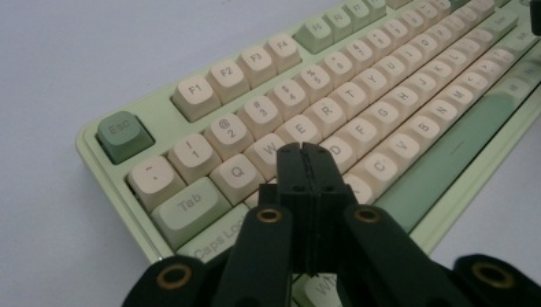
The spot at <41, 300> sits 12.3 cm from the camera.
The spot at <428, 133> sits 14.8 cm from the camera.
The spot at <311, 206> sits 7.7 cm from the camera.
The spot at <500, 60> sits 18.7 cm from the camera.
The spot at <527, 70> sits 18.6 cm from the camera.
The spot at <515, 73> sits 18.5 cm from the camera.
